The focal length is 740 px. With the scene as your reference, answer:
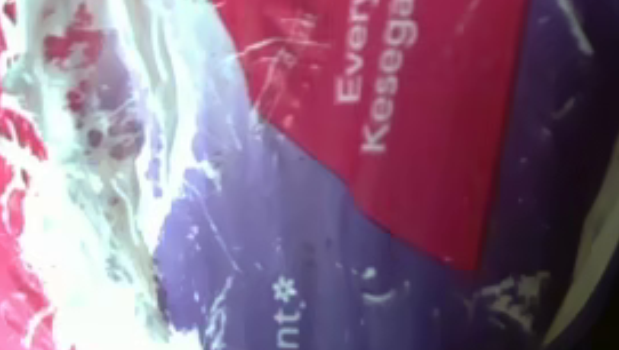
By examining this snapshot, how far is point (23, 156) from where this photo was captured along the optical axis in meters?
0.110

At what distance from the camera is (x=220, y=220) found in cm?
8.1

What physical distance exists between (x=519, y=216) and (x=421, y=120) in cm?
1.3

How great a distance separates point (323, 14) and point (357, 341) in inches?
1.32

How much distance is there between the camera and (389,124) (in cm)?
7.3

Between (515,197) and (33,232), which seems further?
(33,232)

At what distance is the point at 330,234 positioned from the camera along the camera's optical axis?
0.074 m

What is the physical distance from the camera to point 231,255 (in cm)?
8.0

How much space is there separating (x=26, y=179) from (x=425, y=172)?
65mm

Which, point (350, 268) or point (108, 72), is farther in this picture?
point (108, 72)

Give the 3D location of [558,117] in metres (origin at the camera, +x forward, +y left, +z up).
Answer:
(0.071, -0.024, 0.006)

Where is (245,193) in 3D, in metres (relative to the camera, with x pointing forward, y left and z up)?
(0.079, 0.007, -0.002)

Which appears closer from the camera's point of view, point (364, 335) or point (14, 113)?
point (364, 335)

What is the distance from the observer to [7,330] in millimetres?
116

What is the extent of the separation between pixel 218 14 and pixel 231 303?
3.2 cm

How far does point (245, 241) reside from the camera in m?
0.079

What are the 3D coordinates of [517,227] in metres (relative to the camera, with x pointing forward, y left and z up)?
(0.071, -0.020, -0.005)

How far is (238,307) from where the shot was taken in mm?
78

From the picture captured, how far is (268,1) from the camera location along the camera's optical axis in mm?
81
